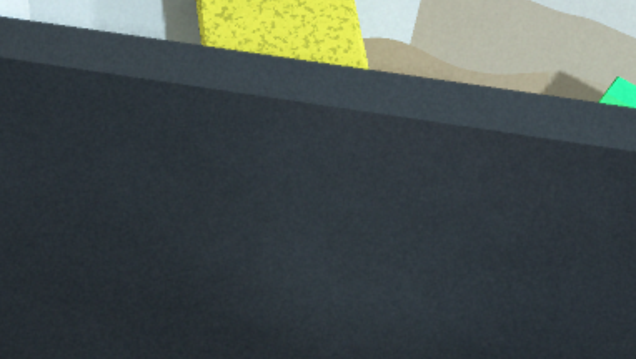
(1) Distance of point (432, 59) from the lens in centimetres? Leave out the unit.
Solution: 55.2
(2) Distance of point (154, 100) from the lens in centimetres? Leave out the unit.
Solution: 27.7
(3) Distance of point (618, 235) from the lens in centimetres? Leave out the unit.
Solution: 28.7
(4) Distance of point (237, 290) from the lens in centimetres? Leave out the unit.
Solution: 34.2
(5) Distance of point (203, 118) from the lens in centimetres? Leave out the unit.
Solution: 27.9
